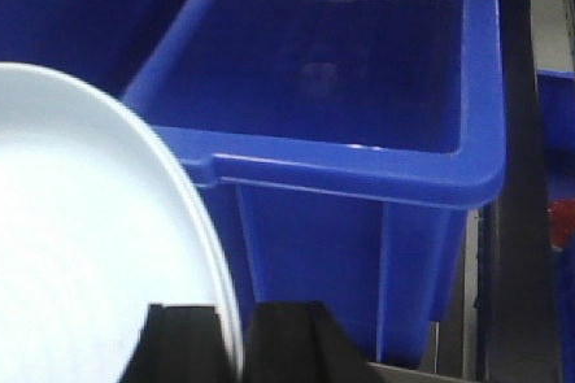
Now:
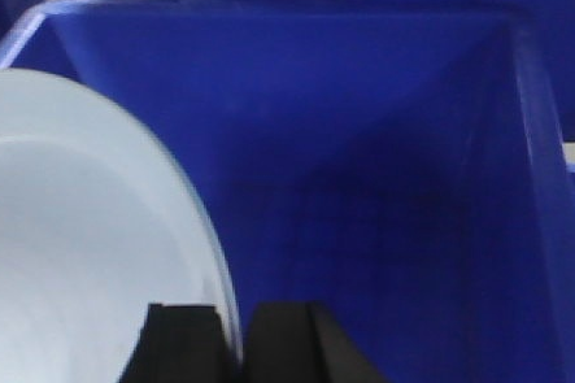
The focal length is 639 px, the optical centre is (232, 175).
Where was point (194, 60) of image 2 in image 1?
out of view
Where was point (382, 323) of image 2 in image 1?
[378, 65]
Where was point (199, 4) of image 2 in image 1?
out of view
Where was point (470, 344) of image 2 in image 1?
[441, 67]
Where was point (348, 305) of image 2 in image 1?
[353, 58]
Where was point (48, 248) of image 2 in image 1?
out of view
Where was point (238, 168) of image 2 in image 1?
out of view
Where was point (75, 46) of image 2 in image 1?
out of view
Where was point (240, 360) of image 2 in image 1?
on the gripper
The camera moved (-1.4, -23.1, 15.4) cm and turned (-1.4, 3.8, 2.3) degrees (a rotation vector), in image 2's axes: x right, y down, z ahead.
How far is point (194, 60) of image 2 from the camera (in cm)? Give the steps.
Match in image 1: out of view, so can't triangulate
Estimated depth: about 49.4 cm
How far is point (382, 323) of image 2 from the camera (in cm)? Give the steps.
Match in image 1: (378, 65)
Lens distortion: small
With the camera's turn undone = (378, 65) rotated by (1.4, -3.8, -2.3) degrees = (330, 45)
Parallax in y = 45 - 323 = -278 px
Pixels from centre = 45 - 175 = -130 px
Depth = (focal length * move down - pixels from centre * move ahead) / parallax = (639 * (-23.1) - (-130) * 15.4) / (-278) = (-14760.9 - (-2002)) / (-278) = -12758.9 / (-278) = 45.9 cm
